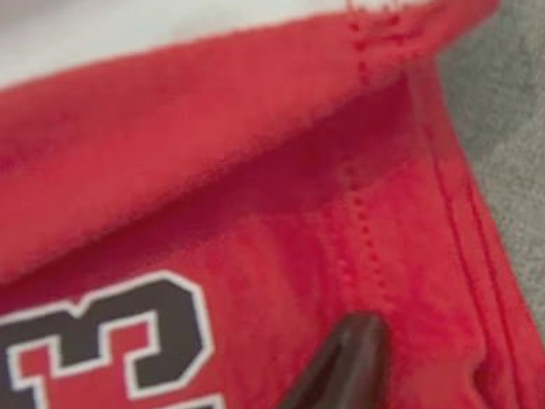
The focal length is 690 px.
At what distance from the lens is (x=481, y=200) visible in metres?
0.097

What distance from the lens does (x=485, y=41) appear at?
4.12 inches

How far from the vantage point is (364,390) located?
8.7cm

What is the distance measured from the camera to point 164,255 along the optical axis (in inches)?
4.42

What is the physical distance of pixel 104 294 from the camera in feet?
0.374

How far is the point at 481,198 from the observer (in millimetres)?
97

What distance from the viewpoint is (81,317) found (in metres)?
0.114
